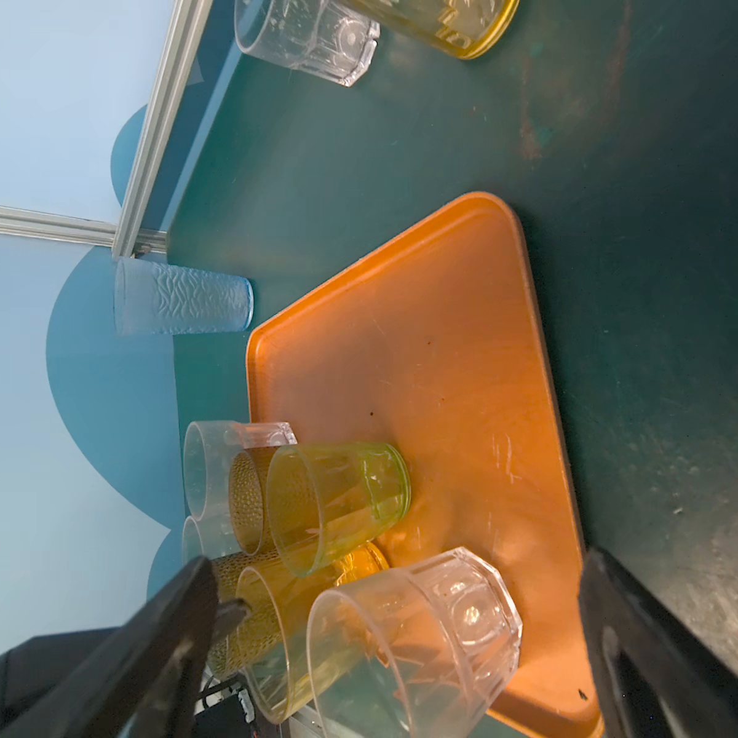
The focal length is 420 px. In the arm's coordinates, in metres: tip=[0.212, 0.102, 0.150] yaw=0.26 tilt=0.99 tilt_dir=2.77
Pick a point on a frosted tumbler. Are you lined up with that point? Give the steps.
Frosted tumbler: pixel (169, 298)
Where the gripper would land, going straight down: (629, 468)
Error right in the picture ≈ -0.424 m
Error up in the picture ≈ 0.111 m
Picture right, in the arm's axes = (cos(yaw), sin(yaw)) = (cos(0.26), sin(0.26)) = (0.966, 0.257)
Picture up, in the arm's axes = (-sin(yaw), cos(yaw)) = (-0.257, 0.966)
Move = error right × picture right + error up × picture up = -0.424 × (0.966, 0.257) + 0.111 × (-0.257, 0.966) = (-0.438, -0.002) m
Target = tip + move = (0.212, 0.102) + (-0.438, -0.002) = (-0.226, 0.100) m
Distance to move = √((-0.438)² + (-0.002)²) = 0.438 m
Lined up (within 0.02 m)? 0.438 ≥ 0.02, so no
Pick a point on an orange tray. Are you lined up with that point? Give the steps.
Orange tray: pixel (406, 357)
Where the gripper would land, going straight down: (629, 468)
Error right in the picture ≈ -0.142 m
Error up in the picture ≈ 0.048 m
Picture right, in the arm's axes = (cos(yaw), sin(yaw)) = (cos(0.26), sin(0.26)) = (0.966, 0.257)
Picture up, in the arm's axes = (-sin(yaw), cos(yaw)) = (-0.257, 0.966)
Move = error right × picture right + error up × picture up = -0.142 × (0.966, 0.257) + 0.048 × (-0.257, 0.966) = (-0.150, 0.010) m
Target = tip + move = (0.212, 0.102) + (-0.150, 0.010) = (0.062, 0.112) m
Distance to move = √((-0.150)² + 0.010²) = 0.150 m
Lined up (within 0.02 m)? 0.150 ≥ 0.02, so no
